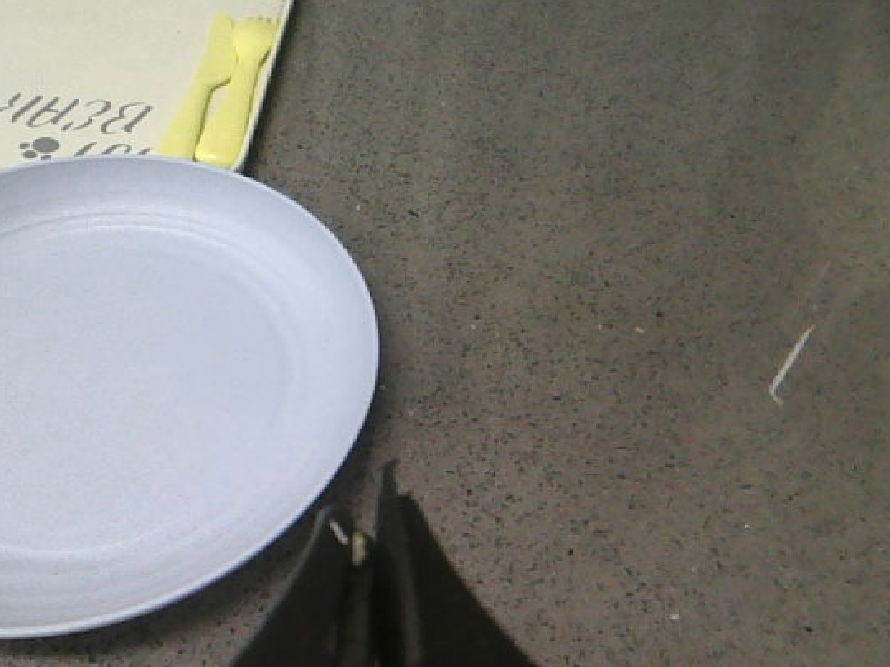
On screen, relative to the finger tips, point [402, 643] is lower.
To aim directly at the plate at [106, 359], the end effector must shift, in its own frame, down.
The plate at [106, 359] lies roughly 24.7 cm from the fingertips.
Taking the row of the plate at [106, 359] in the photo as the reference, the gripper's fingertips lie below it.
